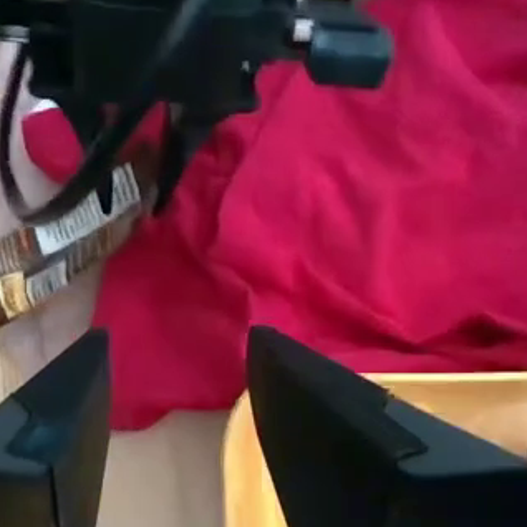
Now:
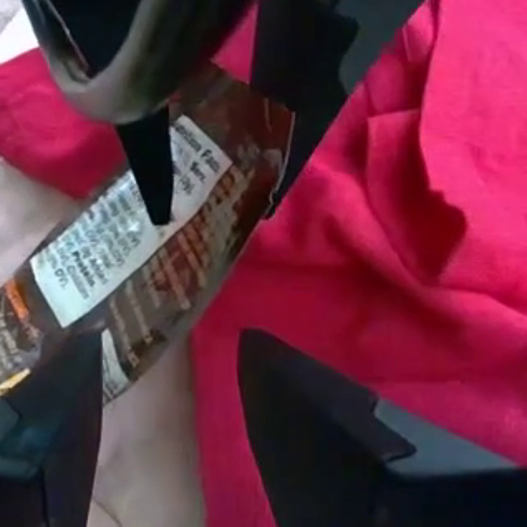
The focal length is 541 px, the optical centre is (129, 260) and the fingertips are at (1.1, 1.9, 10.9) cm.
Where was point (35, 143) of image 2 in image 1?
[51, 156]
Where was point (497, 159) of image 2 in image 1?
[265, 209]
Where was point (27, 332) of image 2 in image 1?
[25, 254]
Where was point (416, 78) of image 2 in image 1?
[237, 163]
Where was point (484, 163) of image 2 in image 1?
[258, 209]
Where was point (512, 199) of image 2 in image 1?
[267, 229]
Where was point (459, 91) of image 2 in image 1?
[253, 175]
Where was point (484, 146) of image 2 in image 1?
[260, 202]
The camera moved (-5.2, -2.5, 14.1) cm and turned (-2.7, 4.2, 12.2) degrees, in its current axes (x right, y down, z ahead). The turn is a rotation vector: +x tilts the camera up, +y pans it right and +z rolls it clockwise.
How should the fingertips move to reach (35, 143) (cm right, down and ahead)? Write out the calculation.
In image 1: (51, 156)
Lens distortion: small
Without the rotation = (51, 156) rotated by (2.7, -4.2, -12.2) degrees = (-14, 151)
Disparity in x = -14 - 35 = -49 px
Pixels from centre = -14 - 129 = -143 px
Depth = (focal length * move right - pixels from centre * move ahead) / disparity = (541 * (-5.2) - (-143) * 14.1) / (-49) = (-2813.2 - (-2016.3)) / (-49) = -796.9 / (-49) = 16.3 cm
Right of the camera = (x - centre x) * depth / focal length = (35 - 129) * 16.3 / 541 = -2.8 cm
Down from the camera = (y - centre y) * depth / focal length = (143 - 260) * 16.3 / 541 = -3.5 cm
Offset = (right, down, depth) - fingertips = (-2.8, -3.5, 16.3) - (1.1, 1.9, 10.9) = (-3.9, -5.4, 5.4) cm
Would closing now pinch that exact spot? no
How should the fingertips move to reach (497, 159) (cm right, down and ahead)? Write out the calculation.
In image 1: (265, 209)
Lens distortion: small
Without the rotation = (265, 209) rotated by (2.7, -4.2, -12.2) degrees = (208, 161)
Disparity in x = 208 - 497 = -289 px
Pixels from centre = 208 - 129 = 79 px
Depth = (focal length * move right - pixels from centre * move ahead) / disparity = (541 * (-5.2) - 79 * 14.1) / (-289) = (-2813.2 - 1113.9) / (-289) = -3927.1 / (-289) = 13.6 cm
Right of the camera ≈ 9.4 cm
Down from the camera ≈ -2.6 cm
Offset = (right, down, depth) - fingertips = (9.4, -2.6, 13.6) - (1.1, 1.9, 10.9) = (8.3, -4.5, 2.7) cm
Would closing now pinch that exact spot? no
